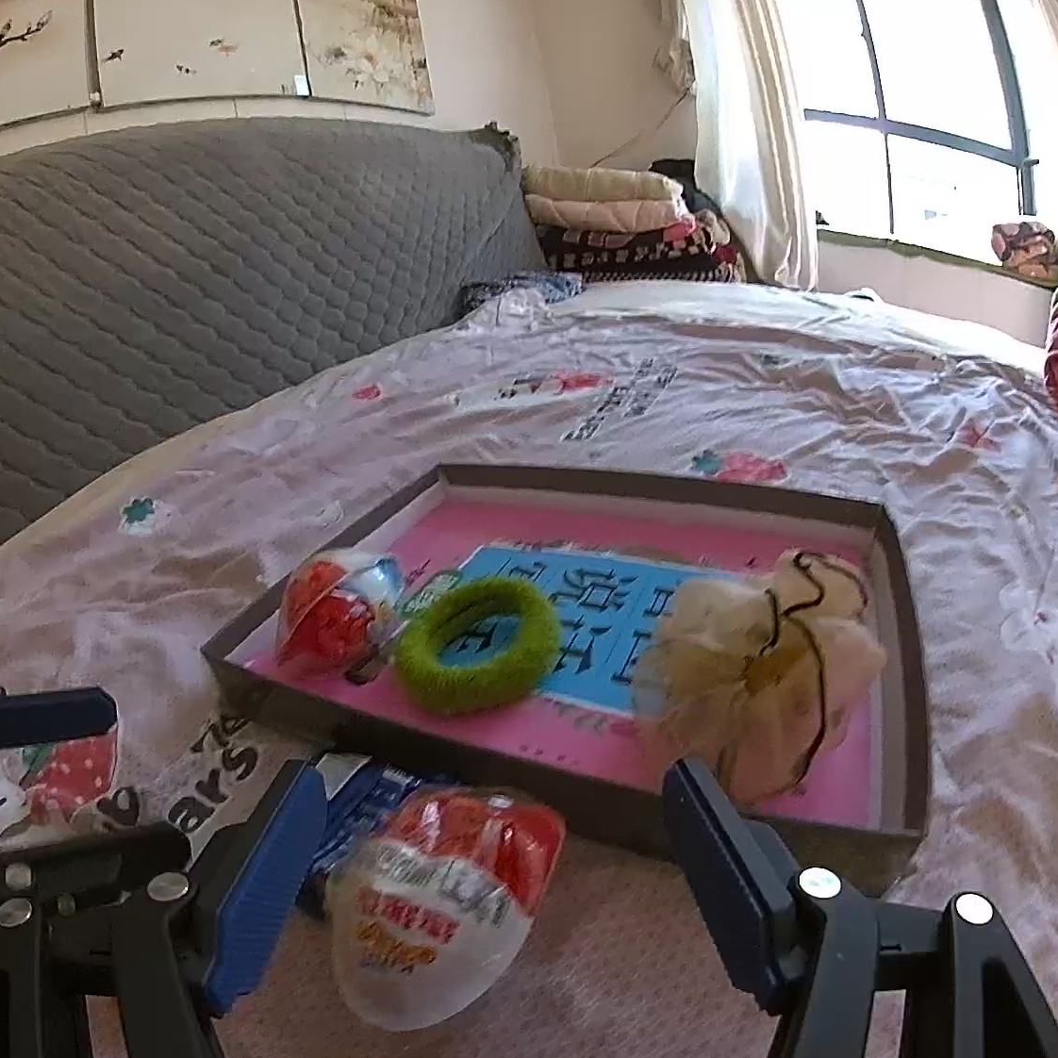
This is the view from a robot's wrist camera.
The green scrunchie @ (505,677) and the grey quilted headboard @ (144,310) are 821 millimeters apart.
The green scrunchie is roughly 72 millimeters across.
